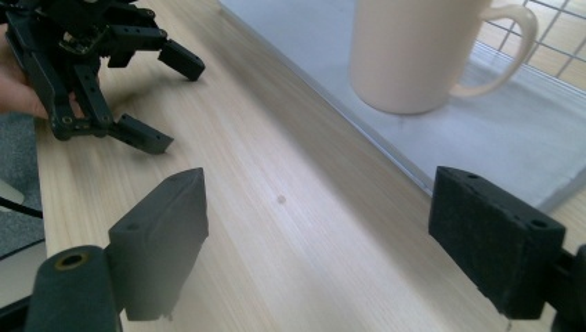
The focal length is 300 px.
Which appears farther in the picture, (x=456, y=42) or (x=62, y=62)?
(x=62, y=62)

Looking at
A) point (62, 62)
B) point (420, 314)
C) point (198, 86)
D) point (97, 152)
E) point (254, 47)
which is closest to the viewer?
point (420, 314)

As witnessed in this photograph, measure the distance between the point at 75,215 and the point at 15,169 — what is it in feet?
4.09

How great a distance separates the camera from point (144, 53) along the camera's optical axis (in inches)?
13.46

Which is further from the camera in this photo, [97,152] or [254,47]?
[254,47]

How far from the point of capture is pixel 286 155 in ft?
0.77

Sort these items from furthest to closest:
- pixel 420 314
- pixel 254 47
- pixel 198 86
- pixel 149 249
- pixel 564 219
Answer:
pixel 254 47 → pixel 198 86 → pixel 564 219 → pixel 420 314 → pixel 149 249

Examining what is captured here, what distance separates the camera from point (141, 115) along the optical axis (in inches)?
10.90

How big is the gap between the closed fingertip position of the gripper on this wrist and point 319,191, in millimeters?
101

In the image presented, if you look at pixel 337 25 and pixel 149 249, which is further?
pixel 337 25

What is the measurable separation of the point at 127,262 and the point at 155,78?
0.957ft

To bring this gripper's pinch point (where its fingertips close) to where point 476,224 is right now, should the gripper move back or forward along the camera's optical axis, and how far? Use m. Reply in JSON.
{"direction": "back", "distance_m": 0.034}

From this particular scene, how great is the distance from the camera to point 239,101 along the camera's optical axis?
0.912ft

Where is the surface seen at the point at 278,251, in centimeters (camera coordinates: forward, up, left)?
(18.9, -5.4, 0.9)

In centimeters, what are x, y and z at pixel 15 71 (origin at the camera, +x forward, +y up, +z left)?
(21.2, 6.7, 19.6)

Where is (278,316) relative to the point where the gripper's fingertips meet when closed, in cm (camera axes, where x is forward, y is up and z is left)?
(5.3, -7.7, 1.7)

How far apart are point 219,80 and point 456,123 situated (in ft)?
0.71

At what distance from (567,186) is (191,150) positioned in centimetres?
26.0

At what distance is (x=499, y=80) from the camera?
0.18 m

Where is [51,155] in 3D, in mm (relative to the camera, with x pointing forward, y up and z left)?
(253, 8, 204)

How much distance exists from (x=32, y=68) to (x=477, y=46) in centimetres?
35.3

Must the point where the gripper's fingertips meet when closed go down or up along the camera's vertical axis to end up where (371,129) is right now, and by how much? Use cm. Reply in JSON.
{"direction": "up", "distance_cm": 3.4}

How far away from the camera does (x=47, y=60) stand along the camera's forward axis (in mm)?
199

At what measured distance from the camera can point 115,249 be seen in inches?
2.49

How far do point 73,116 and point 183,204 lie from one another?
0.17m

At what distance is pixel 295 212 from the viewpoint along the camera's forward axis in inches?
8.03

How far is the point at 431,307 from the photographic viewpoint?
6.37 inches
